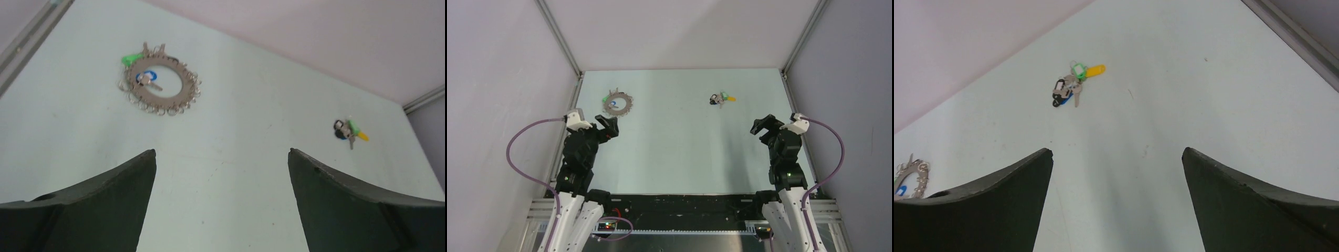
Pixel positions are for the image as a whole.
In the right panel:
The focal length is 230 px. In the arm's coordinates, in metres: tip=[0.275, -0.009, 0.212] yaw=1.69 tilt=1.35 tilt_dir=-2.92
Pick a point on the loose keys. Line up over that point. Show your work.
Loose keys: at (1073, 86)
Spot straight below the gripper: (1179, 195)
Error right in the image ≈ -0.191 m
Error up in the image ≈ 0.229 m
Image right, in the arm's axes = (cos(yaw), sin(yaw)) = (cos(1.69), sin(1.69)) = (-0.119, 0.993)
Image up, in the arm's axes = (-sin(yaw), cos(yaw)) = (-0.993, -0.119)
Move = error right × image right + error up × image up = -0.191 × (-0.119, 0.993) + 0.229 × (-0.993, -0.119) = (-0.205, -0.217) m
New position = tip + move = (0.275, -0.009) + (-0.205, -0.217) = (0.070, -0.226) m
Distance to move = √((-0.205)² + (-0.217)²) = 0.299 m
Lined up already (within 0.02 m)? 0.299 ≥ 0.02, so no
